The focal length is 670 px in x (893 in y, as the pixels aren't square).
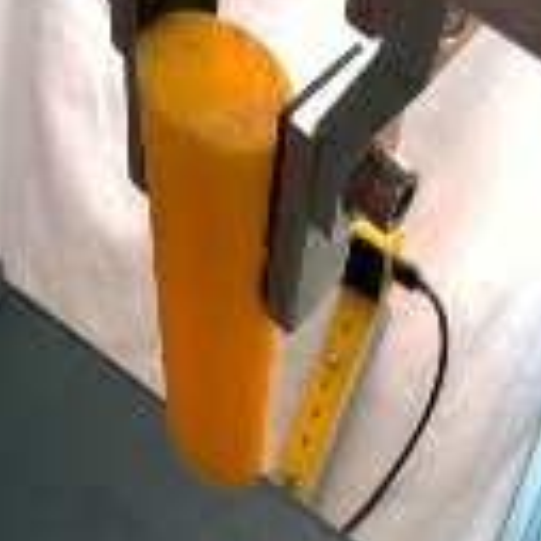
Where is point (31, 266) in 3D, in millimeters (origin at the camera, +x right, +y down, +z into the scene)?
(-266, -4, 721)

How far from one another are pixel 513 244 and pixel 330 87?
0.504m

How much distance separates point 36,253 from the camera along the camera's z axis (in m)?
0.721

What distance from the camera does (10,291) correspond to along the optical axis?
2.030ft

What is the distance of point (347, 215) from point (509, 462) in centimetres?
47.1

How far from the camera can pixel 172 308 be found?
5.75 inches

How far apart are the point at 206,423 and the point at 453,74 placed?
1.735ft

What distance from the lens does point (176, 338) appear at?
15.1 centimetres

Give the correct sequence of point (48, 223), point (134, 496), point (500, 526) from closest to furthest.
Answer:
point (134, 496), point (500, 526), point (48, 223)

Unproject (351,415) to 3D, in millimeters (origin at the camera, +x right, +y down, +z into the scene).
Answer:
(69, 96, 589)

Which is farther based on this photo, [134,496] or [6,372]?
[6,372]

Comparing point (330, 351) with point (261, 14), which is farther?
point (261, 14)

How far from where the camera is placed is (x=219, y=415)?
16.1 centimetres

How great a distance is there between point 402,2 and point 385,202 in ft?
0.076

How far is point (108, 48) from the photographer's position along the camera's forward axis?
74.7 centimetres

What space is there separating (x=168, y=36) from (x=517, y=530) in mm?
462

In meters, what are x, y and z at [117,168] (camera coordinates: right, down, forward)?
(-0.162, -0.080, 0.700)

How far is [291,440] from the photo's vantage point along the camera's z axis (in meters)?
0.558

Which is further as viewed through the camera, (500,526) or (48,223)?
(48,223)

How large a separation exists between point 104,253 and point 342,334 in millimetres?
264

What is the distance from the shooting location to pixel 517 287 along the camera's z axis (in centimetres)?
56.9

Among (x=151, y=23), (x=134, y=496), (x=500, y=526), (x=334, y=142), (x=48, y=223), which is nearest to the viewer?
(x=334, y=142)

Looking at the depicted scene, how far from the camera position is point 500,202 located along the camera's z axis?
23.32 inches
